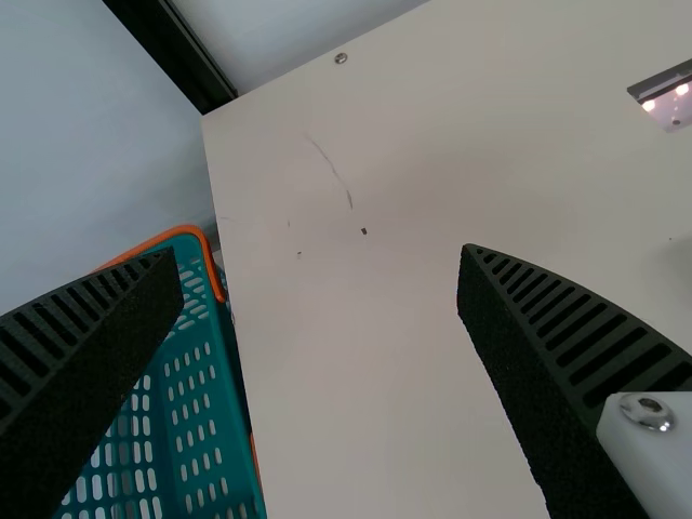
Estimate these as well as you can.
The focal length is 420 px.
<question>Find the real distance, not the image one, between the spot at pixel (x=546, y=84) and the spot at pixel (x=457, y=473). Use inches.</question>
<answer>Best guess: 12.1 inches.</answer>
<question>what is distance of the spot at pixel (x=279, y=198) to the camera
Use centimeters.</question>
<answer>That's 38.7 centimeters.</answer>
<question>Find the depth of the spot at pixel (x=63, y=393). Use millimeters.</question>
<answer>Estimated at 79 millimeters.</answer>
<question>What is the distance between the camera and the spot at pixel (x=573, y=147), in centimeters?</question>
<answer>That's 31.9 centimeters.</answer>
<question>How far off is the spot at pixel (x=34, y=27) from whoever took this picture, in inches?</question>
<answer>About 15.2 inches from the camera.</answer>
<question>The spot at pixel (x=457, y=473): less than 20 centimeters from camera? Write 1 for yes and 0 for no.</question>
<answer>0</answer>
